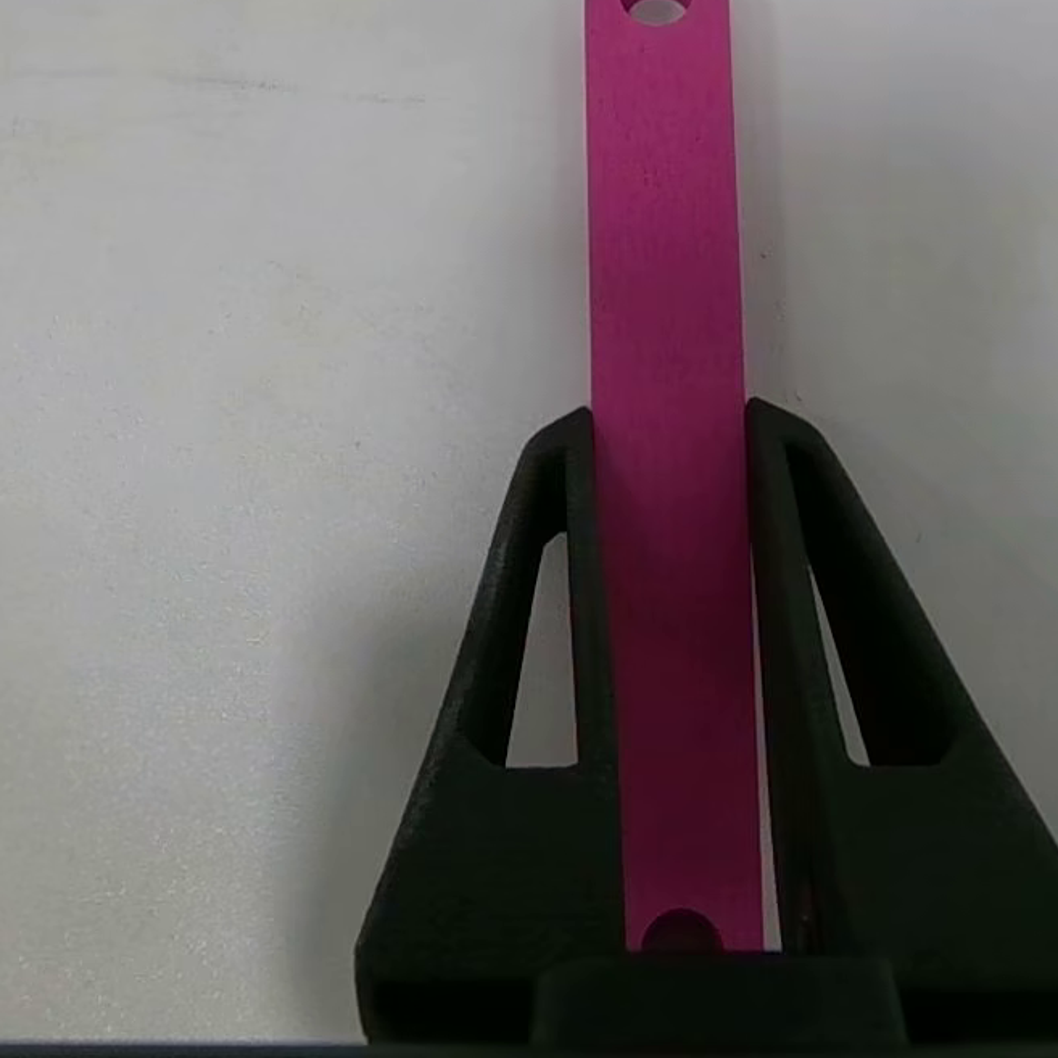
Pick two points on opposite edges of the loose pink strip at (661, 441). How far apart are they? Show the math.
Actual size ~ 1.7 cm
Edges: (594, 444), (744, 438)
Apparent size = sqrt((744 - 594)**2 + (444 - 438)**2) = 150 px
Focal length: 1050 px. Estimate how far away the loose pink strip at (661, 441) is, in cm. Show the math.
Depth = focal length * actual size / apparent size = 1050 * 1.7 / 150 = 11.9 cm
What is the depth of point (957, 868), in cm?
7.3
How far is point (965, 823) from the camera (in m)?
0.076
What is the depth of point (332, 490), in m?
0.125
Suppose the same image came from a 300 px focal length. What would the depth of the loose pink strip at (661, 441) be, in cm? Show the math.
Depth = focal length * actual size / apparent size = 300 * 1.7 / 150 = 3.4 cm
